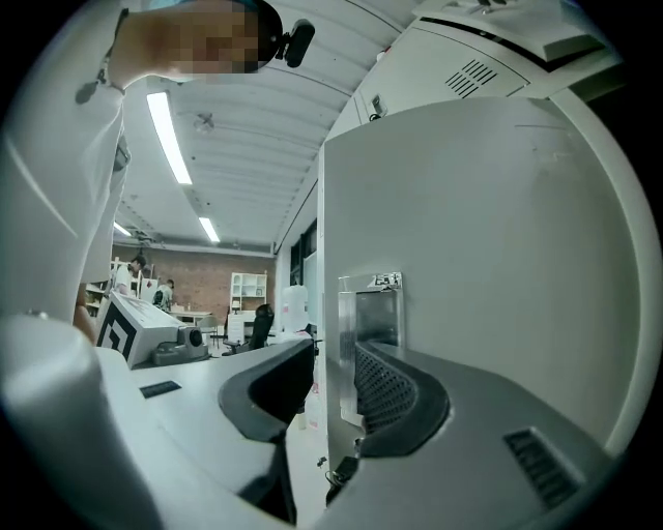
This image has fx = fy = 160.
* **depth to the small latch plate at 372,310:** 0.10 m.
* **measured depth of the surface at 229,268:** 4.01 m.
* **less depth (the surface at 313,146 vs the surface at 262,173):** The surface at 313,146.
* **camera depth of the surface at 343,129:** 0.41 m.
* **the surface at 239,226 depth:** 3.34 m.
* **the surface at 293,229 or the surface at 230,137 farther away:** The surface at 293,229.
